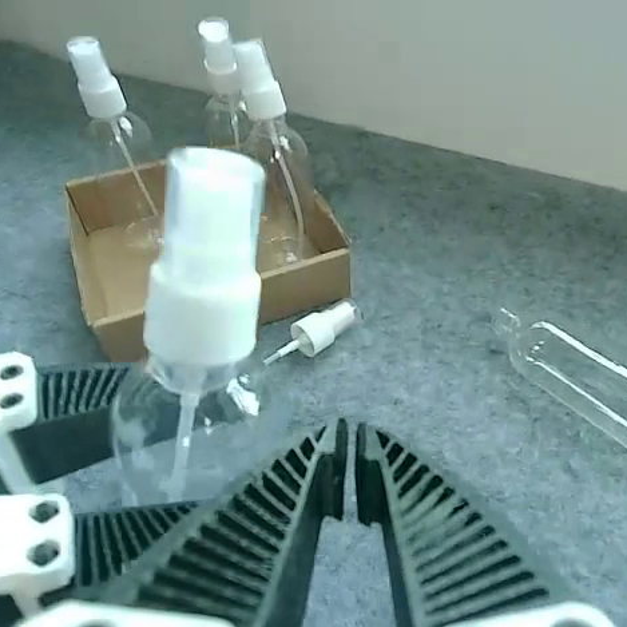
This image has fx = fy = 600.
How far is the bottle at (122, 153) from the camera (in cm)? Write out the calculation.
True size: about 14.1 cm
Edge pixels: (97, 40), (144, 249)
Size in pixels = sqrt((144 - 97)^2 + (249 - 40)^2) = 214 px
Distance from the camera = focal length * true size / size in pixels = 600 * 14.1 / 214 = 39.5 cm
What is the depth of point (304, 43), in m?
0.52
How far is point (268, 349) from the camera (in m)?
0.37
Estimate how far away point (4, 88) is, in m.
0.60
